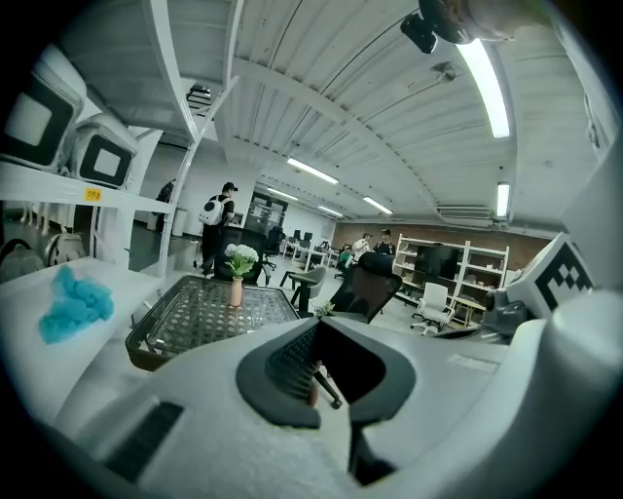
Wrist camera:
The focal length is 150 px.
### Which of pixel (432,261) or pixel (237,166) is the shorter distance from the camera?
Pixel (432,261)

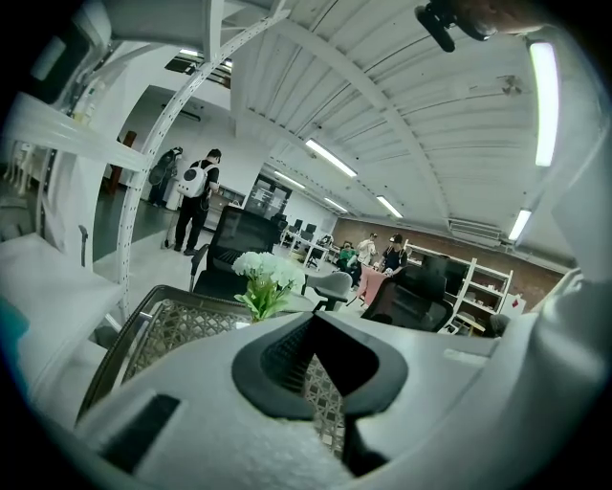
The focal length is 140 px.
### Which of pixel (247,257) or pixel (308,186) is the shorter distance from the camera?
Pixel (247,257)

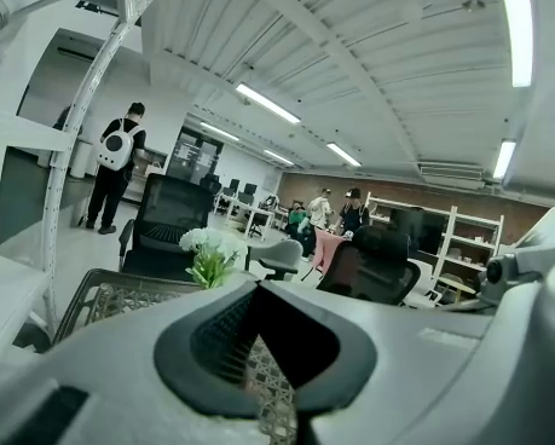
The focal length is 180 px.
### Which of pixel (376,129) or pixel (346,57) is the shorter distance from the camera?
Pixel (346,57)

